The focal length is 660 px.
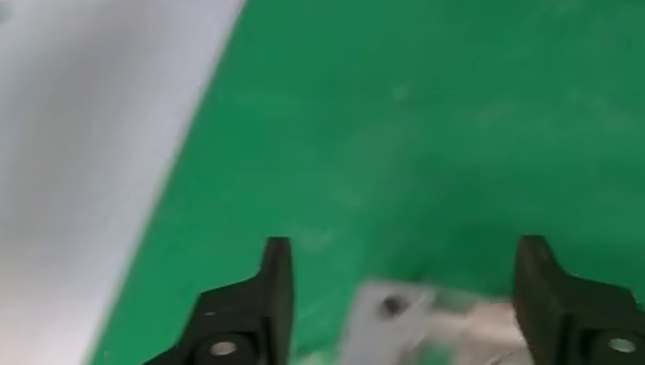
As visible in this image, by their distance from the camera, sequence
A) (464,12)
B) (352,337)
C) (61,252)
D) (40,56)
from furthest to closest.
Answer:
(40,56) → (61,252) → (464,12) → (352,337)

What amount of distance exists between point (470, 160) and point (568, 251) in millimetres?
54

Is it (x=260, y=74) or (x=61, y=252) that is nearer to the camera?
(x=260, y=74)

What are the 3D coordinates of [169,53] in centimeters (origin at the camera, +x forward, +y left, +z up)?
(49.4, 11.0, 9.3)

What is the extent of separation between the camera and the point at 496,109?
0.897 ft

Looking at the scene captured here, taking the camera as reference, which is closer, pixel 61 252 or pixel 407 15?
pixel 407 15

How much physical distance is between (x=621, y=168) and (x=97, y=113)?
0.354m

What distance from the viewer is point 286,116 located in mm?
300

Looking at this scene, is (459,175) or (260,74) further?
(260,74)

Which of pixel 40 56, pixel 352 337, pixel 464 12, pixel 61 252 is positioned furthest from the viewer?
pixel 40 56

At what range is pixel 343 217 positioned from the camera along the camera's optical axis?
26.7cm

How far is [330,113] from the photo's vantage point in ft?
0.967

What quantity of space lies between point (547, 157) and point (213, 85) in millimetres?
158

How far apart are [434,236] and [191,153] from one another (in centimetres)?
12.0

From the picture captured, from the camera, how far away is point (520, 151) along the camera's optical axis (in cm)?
26.1

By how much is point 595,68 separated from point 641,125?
0.108 feet

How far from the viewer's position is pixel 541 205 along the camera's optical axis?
24.7cm

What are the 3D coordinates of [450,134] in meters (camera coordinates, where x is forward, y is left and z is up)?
(0.273, -0.054, 0.019)

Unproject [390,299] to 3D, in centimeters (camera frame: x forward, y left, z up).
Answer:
(24.2, -2.6, -4.4)

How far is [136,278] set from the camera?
27.8 cm

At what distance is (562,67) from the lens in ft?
0.902

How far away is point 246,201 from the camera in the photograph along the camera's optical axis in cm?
28.3

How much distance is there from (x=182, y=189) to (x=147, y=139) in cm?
16.5
